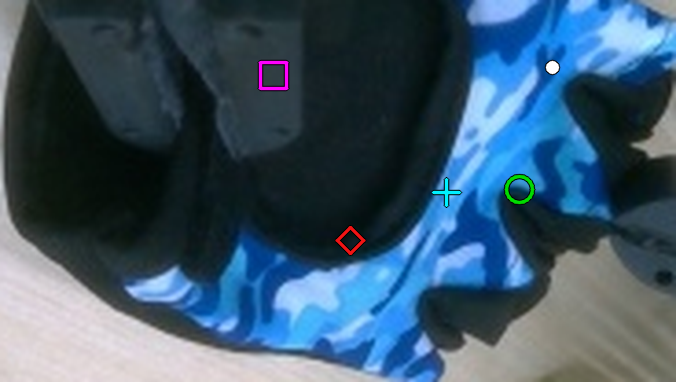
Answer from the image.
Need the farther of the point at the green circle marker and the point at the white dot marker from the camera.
The point at the green circle marker.
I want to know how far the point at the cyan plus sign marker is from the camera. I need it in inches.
Around 5.4 inches.
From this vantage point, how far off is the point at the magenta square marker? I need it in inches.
Around 3.2 inches.
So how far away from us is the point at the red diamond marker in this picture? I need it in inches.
Around 5.0 inches.
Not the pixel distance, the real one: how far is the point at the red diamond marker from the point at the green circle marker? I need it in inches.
Around 1.8 inches.
